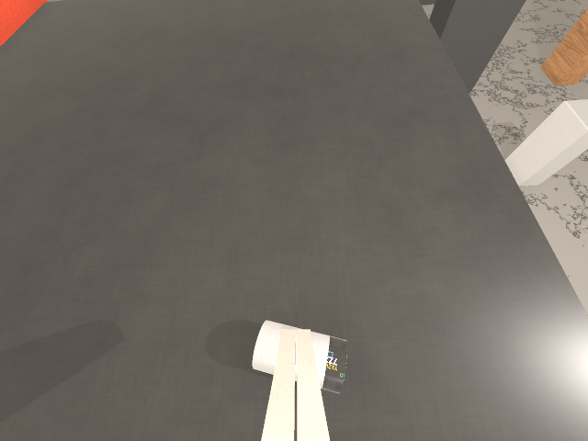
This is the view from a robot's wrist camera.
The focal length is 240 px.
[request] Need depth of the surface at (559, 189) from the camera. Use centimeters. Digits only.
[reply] 123.3
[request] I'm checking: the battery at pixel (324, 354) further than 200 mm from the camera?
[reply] No.
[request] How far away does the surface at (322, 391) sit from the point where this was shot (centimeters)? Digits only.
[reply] 17.6
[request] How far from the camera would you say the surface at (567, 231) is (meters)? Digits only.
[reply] 1.132
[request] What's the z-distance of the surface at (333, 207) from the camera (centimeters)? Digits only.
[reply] 24.7
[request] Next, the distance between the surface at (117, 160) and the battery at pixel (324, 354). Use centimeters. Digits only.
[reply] 32.5
